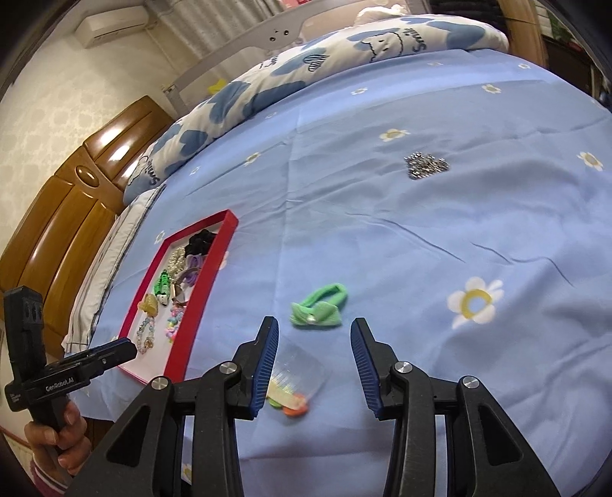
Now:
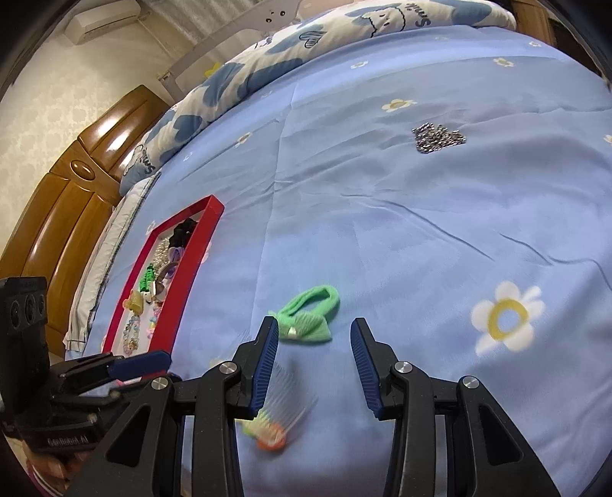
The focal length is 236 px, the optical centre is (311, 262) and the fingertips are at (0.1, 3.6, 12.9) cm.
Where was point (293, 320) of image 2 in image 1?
[312, 309]
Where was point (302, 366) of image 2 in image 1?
[318, 346]
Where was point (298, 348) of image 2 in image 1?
[314, 332]
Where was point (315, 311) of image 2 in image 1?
[329, 302]
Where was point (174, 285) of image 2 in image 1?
[196, 288]
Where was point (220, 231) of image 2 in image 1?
[236, 242]
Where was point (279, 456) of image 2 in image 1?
[300, 421]
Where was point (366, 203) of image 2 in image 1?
[366, 220]
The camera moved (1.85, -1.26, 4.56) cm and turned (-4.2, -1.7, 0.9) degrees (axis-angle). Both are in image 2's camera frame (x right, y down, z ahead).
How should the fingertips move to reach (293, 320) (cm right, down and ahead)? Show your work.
Match in image 1: (312, 309)
Lens distortion: small
With the camera's turn undone = (312, 309) rotated by (4.2, 1.7, -0.9) degrees = (320, 291)
Disparity in y = 291 - 320 = -29 px
Pixels from centre = 291 - 262 = 29 px
Depth = (focal length × move down - pixels from centre × move ahead) / disparity = (236 × (-1.26) - 29 × 4.56) / (-29) = (-297.36 - 132.24) / (-29) = -429.6 / (-29) = 14.8 cm
Right of the camera = (x - centre x) × depth / focal length = (293 - 311) × 14.8 / 236 = -1.1 cm
Down from the camera = (y - centre y) × depth / focal length = (320 - 262) × 14.8 / 236 = 3.6 cm
From the fingertips = (right, down, depth) - fingertips = (-1.1, 3.6, 14.8) - (0.1, 3.6, 12.9) = (-1.2, 0.0, 1.9) cm
Between the fingers? no
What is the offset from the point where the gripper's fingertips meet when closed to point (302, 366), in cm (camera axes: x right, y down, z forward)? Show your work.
Match in image 1: (318, 346)
Lens distortion: small
With the camera's turn undone = (318, 346) rotated by (4.2, 1.7, -0.9) degrees = (326, 327)
Disparity in y = 327 - 366 = -39 px
Pixels from centre = 327 - 262 = 65 px
Depth = (focal length × move down - pixels from centre × move ahead) / disparity = (236 × (-1.26) - 65 × 4.56) / (-39) = (-297.36 - 296.4) / (-39) = -593.76 / (-39) = 15.2 cm
Right of the camera ≈ -0.6 cm
Down from the camera ≈ 7.1 cm
From the fingertips = (right, down, depth) - fingertips = (-0.6, 7.1, 15.2) - (0.1, 3.6, 12.9) = (-0.7, 3.5, 2.3) cm
Between the fingers? no
